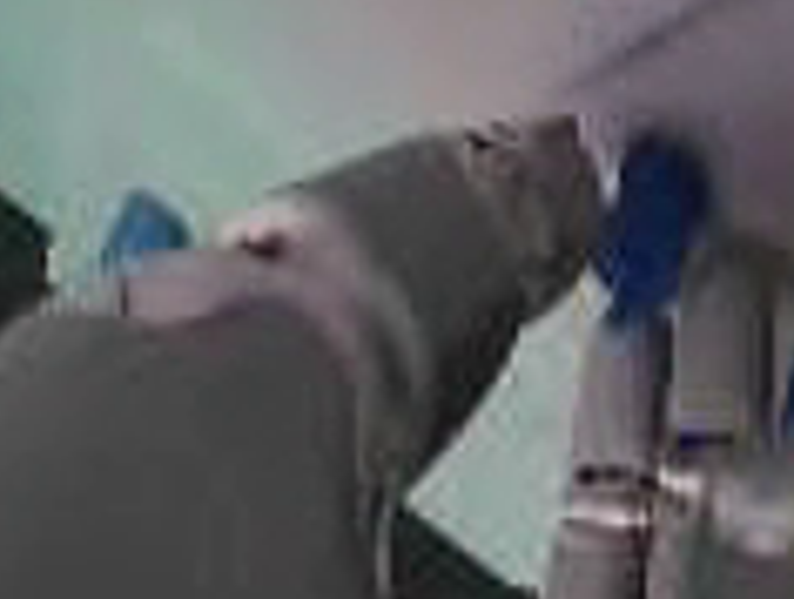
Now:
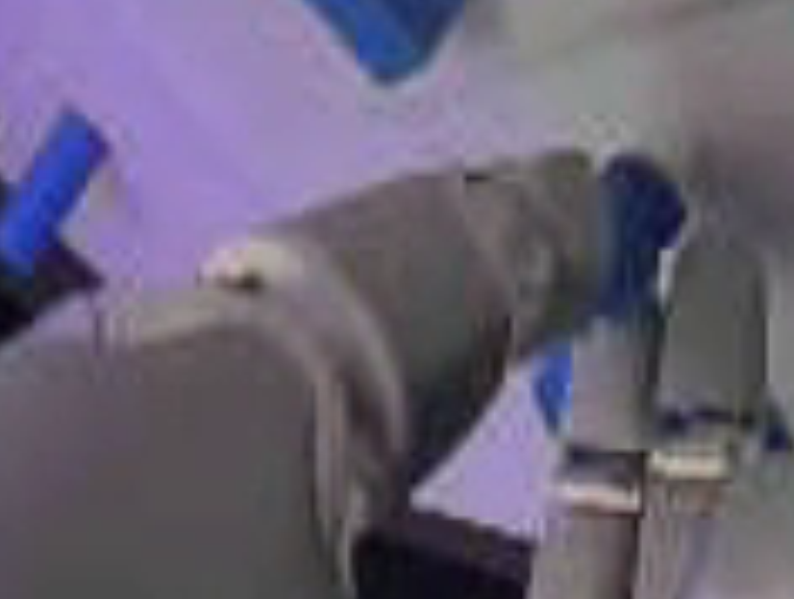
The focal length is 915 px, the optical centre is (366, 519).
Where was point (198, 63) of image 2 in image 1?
[287, 89]
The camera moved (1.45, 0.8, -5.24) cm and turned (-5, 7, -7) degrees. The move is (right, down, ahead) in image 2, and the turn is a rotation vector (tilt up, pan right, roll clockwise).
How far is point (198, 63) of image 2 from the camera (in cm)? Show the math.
Match in image 1: (287, 89)
Lens distortion: too large to triangulate
Depth: about 19.5 cm
